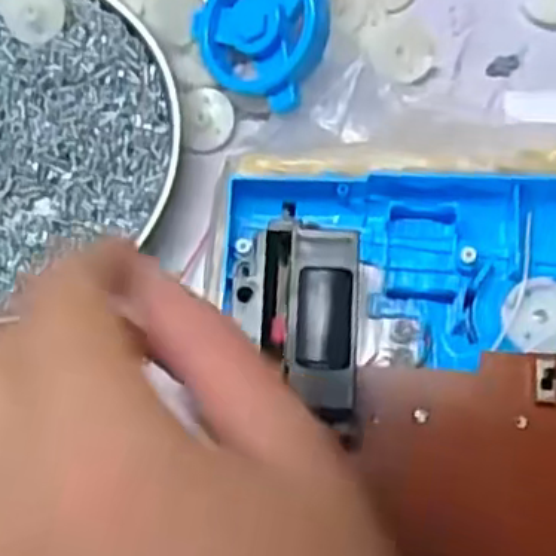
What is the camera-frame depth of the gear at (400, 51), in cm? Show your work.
Edges: (365, 49), (435, 49)
True size across the line of sight ≈ 2.6 cm
Apparent size = 435 − 365 = 70 px
Focal length ≈ 870 px
Depth = focal length × true size ÷ apparent size = 870 × 2.6 ÷ 70 = 32.3 cm
